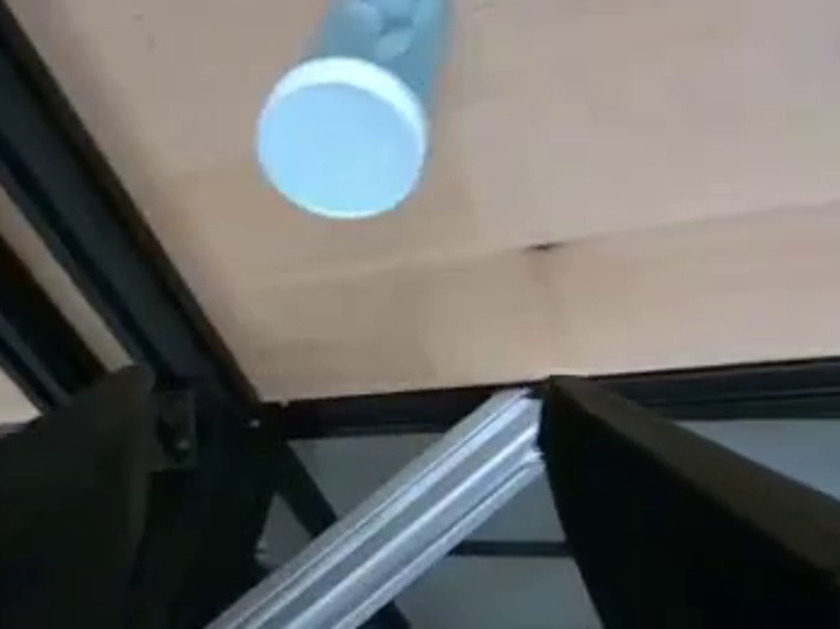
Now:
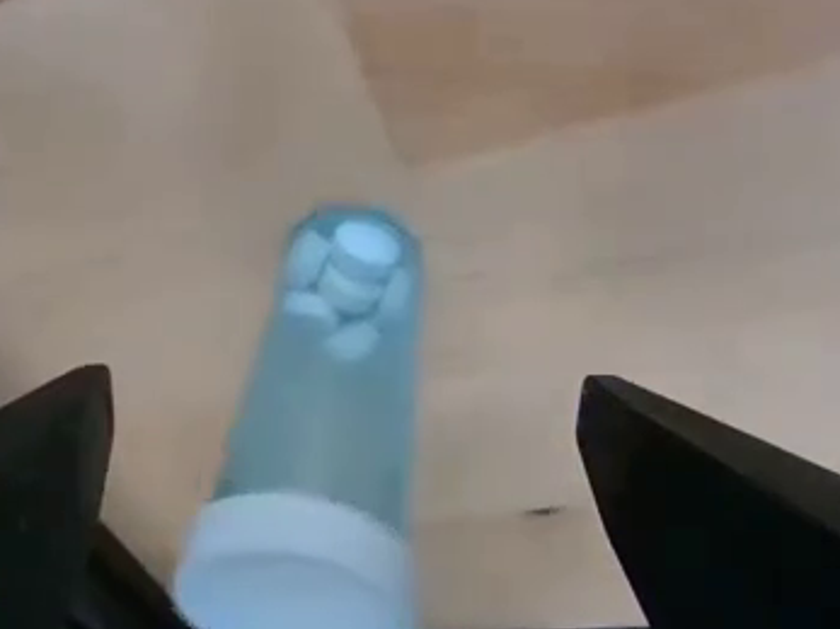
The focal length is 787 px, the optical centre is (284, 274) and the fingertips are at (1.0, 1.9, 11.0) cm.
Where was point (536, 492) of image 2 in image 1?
[539, 225]
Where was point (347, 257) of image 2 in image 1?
out of view
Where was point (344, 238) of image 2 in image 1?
out of view
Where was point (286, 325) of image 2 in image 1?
[344, 24]
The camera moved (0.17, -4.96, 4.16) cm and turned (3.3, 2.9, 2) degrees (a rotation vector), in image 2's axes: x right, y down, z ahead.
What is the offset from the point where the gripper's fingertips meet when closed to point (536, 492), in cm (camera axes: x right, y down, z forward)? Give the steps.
Match in image 1: (539, 225)
Lens distortion: small
Without the rotation = (539, 225) rotated by (-3.3, -2.9, -2) degrees = (494, 263)
Disparity in y = 263 - 492 = -229 px
Pixels from centre = 263 - 274 = -11 px
Depth = (focal length × move down - pixels from centre × move ahead) / disparity = (787 × (-4.96) - (-11) × 4.16) / (-229) = (-3903.52 - (-45.76)) / (-229) = -3857.76 / (-229) = 16.8 cm
Right of the camera = (x - centre x) × depth / focal length = (536 - 284) × 16.8 / 787 = 5.4 cm
Down from the camera = (y - centre y) × depth / focal length = (492 - 274) × 16.8 / 787 = 4.7 cm
From the fingertips = (right, down, depth) - fingertips = (5.4, 4.7, 16.8) - (1.0, 1.9, 11.0) = (4.4, 2.8, 5.8) cm
Between the fingers? no
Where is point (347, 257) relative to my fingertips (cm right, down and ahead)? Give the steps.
Match in image 1: out of view, so can't triangulate
Estimated depth ≈ 11.8 cm
Right of the camera = (x - centre x) × depth / focal length = (347 - 284) × 11.8 / 787 = 0.9 cm
Down from the camera = (y - centre y) × depth / focal length = (257 - 274) × 11.8 / 787 = -0.3 cm
From the fingertips = (right, down, depth) - fingertips = (0.9, -0.3, 11.8) - (1.0, 1.9, 11.0) = (-0.1, -2.2, 0.8) cm
Between the fingers? no
